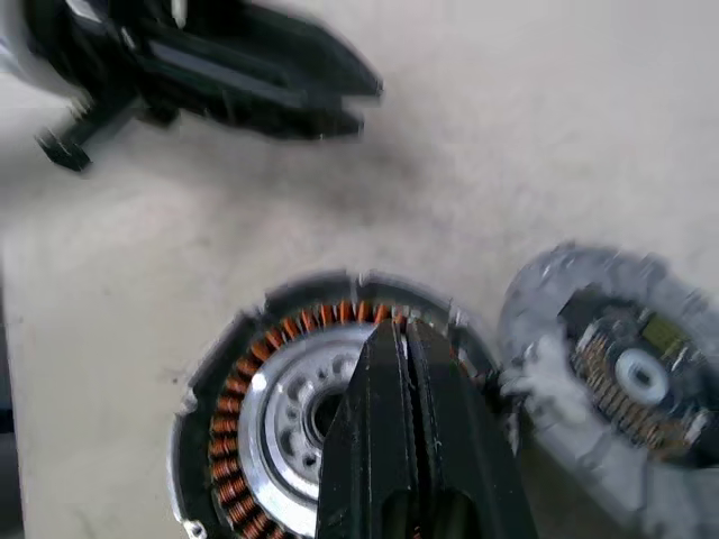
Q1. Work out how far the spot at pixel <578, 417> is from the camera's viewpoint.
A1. About 111 mm.

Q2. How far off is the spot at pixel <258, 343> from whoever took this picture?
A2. About 130 mm.

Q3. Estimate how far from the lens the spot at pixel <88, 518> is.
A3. About 124 mm.

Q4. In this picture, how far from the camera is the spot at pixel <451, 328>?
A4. About 122 mm.

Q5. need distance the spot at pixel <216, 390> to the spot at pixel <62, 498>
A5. About 57 mm.

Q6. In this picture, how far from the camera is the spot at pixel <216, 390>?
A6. About 124 mm.

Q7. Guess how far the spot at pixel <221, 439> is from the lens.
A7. About 119 mm.

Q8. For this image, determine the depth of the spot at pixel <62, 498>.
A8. About 128 mm.

